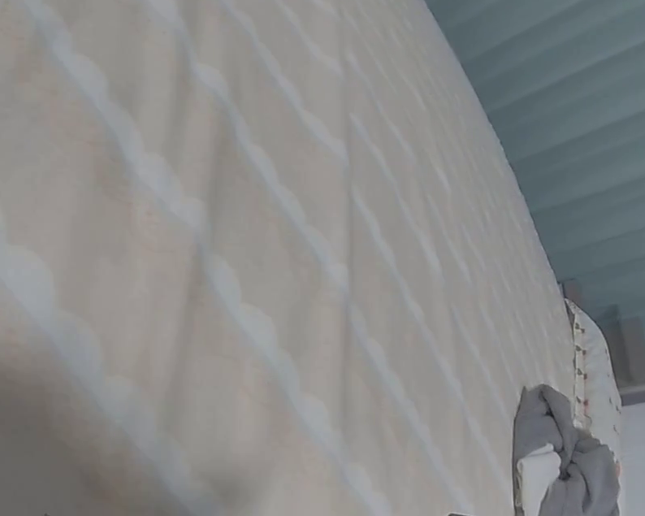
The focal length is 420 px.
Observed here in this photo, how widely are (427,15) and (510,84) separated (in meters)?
0.484

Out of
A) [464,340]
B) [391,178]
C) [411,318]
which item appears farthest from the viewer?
[464,340]

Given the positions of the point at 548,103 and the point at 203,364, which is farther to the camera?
the point at 548,103

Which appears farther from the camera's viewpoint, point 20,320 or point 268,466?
point 268,466

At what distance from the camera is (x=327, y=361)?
231 mm

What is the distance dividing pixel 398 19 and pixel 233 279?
25.42 inches

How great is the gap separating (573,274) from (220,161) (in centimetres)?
172.1

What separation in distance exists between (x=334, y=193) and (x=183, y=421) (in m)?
0.186

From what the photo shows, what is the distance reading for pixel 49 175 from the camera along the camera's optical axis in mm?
136

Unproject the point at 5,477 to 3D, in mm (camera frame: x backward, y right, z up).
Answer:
(-91, -92, -63)

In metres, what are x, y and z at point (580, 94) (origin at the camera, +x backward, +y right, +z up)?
(-1.247, 0.827, 0.530)

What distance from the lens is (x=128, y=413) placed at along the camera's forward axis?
0.131 metres

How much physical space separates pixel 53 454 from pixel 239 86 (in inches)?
8.63

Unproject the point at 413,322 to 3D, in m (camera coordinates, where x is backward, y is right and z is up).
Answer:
(-0.333, 0.073, -0.049)

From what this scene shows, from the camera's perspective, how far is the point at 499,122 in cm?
138.8

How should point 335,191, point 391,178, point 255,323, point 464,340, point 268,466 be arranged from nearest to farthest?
point 268,466 < point 255,323 < point 335,191 < point 391,178 < point 464,340

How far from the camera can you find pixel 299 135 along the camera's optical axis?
0.279 m

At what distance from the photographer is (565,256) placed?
5.069 feet

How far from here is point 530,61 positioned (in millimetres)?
1256

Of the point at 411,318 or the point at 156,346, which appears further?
the point at 411,318

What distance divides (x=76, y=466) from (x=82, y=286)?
0.063 meters

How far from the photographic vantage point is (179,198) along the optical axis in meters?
0.182

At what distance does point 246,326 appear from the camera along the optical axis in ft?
0.623
